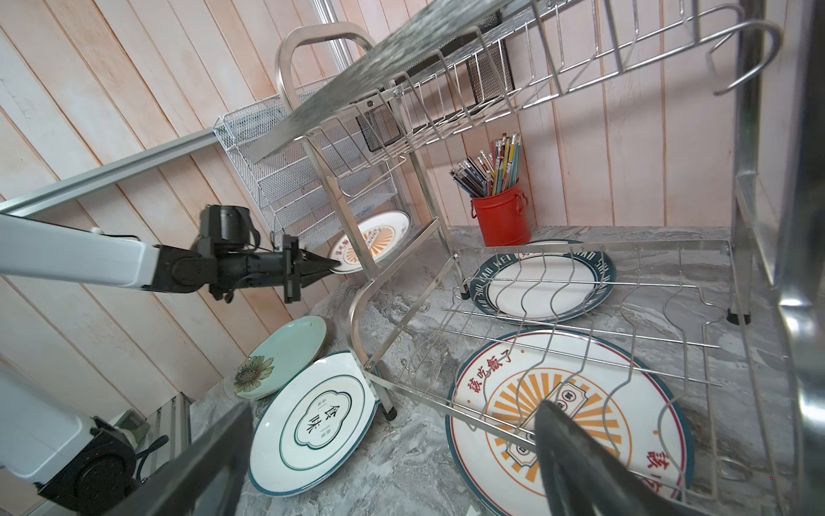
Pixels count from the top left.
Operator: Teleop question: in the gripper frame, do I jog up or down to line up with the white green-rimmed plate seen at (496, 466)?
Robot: down
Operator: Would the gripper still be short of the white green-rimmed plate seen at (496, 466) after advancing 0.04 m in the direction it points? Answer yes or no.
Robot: yes
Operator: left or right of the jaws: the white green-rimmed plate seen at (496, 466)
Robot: right
